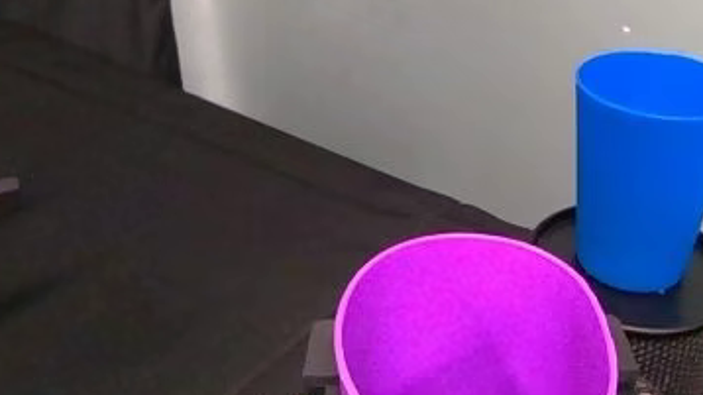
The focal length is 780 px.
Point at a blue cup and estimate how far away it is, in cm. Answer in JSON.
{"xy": [666, 132], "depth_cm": 26.5}
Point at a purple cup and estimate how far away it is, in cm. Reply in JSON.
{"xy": [474, 344], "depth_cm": 16.6}
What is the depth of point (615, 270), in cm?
30.4
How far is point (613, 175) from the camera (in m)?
0.285
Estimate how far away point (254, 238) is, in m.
0.487
